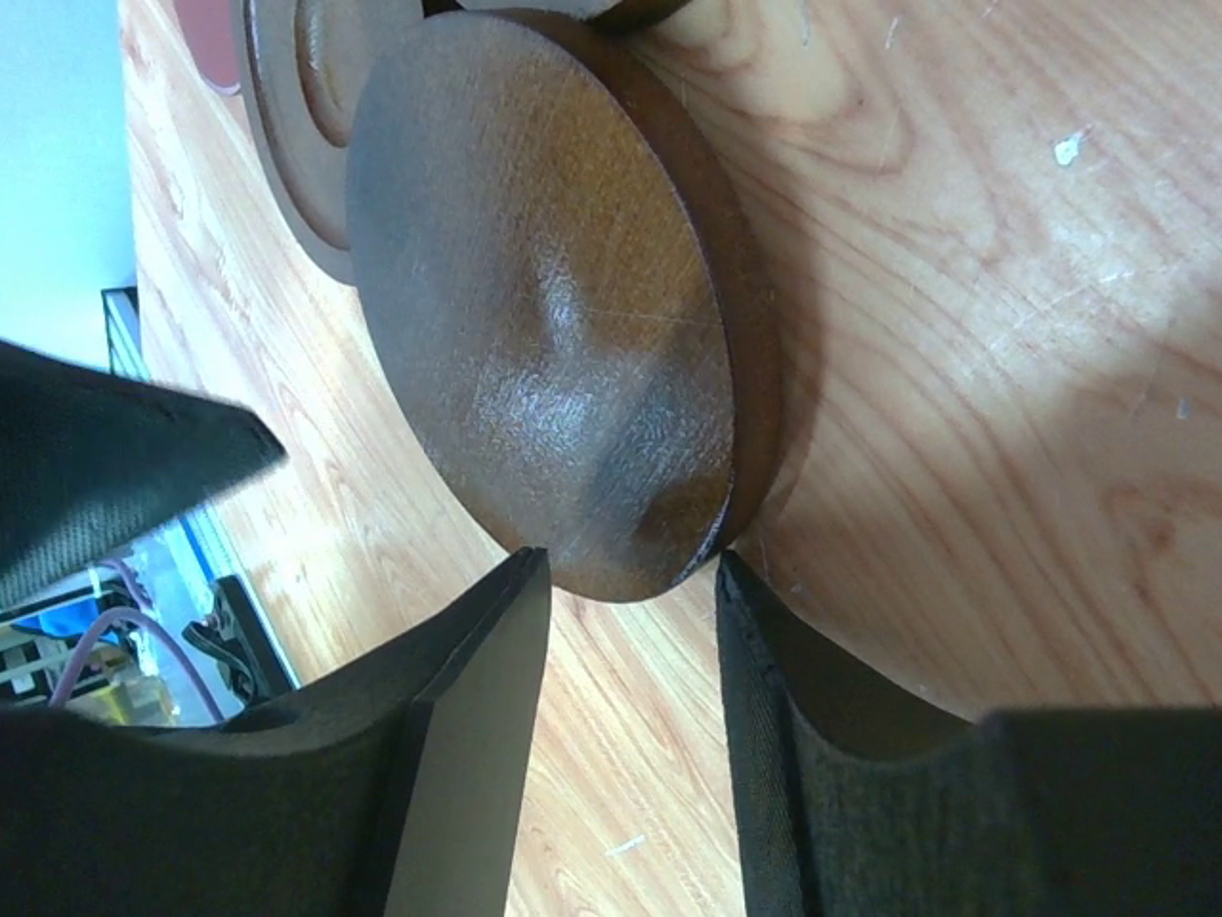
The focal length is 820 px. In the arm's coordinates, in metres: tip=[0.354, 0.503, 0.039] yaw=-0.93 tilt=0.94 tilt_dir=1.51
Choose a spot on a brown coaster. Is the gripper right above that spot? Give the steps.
Brown coaster: pixel (564, 285)
Spot straight below the gripper: (632, 560)
Error right in the image ≈ -0.009 m
Error up in the image ≈ 0.049 m
Image right, in the arm's axes = (cos(yaw), sin(yaw)) = (cos(-0.93), sin(-0.93)) = (0.598, -0.802)
Image up, in the arm's axes = (-sin(yaw), cos(yaw)) = (0.802, 0.598)
Move = error right × image right + error up × image up = -0.009 × (0.598, -0.802) + 0.049 × (0.802, 0.598) = (0.034, 0.037) m
New position = tip + move = (0.354, 0.503) + (0.034, 0.037) = (0.388, 0.540) m
Length of the move = √(0.034² + 0.037²) = 0.050 m
Lined up (within 0.02 m)? 0.050 ≥ 0.02, so no
